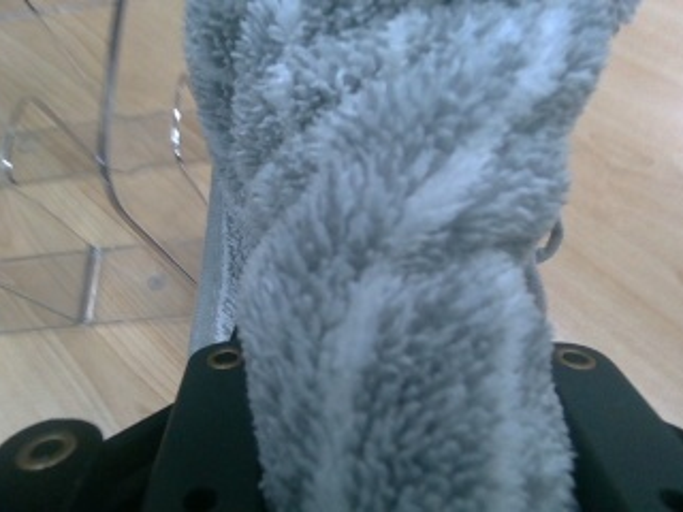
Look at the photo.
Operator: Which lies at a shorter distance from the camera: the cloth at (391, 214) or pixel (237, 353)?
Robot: Checking the cloth at (391, 214) against pixel (237, 353), the one with less depth is the cloth at (391, 214).
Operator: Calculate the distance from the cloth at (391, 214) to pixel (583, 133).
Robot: A straight line from the cloth at (391, 214) to pixel (583, 133) would be 10.3 inches long.
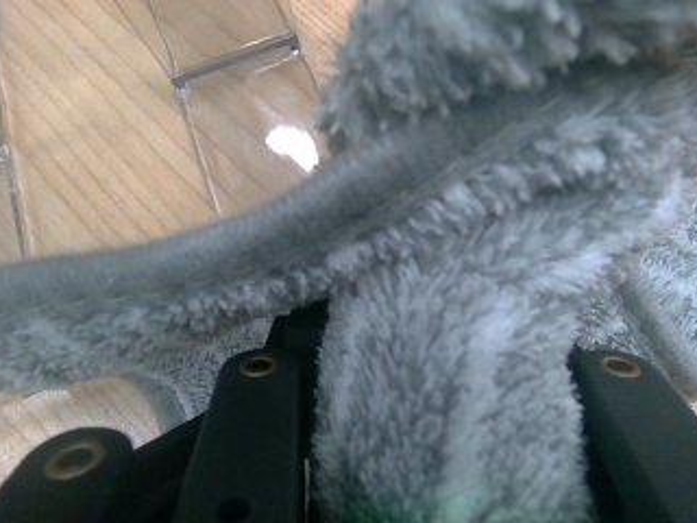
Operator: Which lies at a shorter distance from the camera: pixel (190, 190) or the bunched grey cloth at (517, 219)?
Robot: Checking pixel (190, 190) against the bunched grey cloth at (517, 219), the one with less depth is the bunched grey cloth at (517, 219).
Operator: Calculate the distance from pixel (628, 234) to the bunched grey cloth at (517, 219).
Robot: A straight line from pixel (628, 234) to the bunched grey cloth at (517, 219) would be 0.7 inches long.
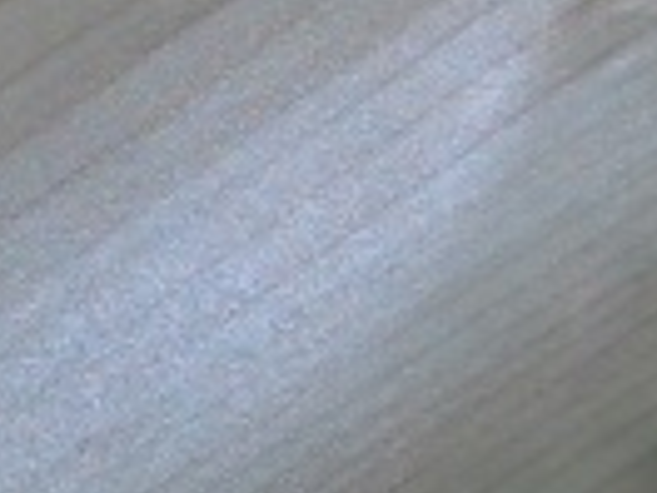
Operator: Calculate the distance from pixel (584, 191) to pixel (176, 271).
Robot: A straight line from pixel (584, 191) to pixel (176, 271) would be 1.7 inches long.
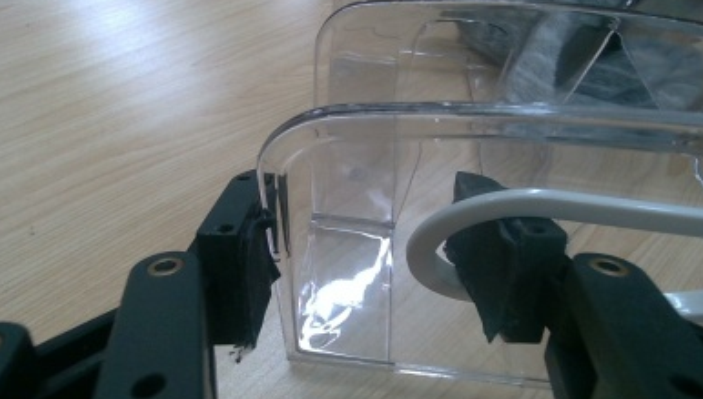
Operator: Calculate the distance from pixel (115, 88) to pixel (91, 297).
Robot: A straight line from pixel (115, 88) to pixel (91, 297) would be 6.4 inches long.
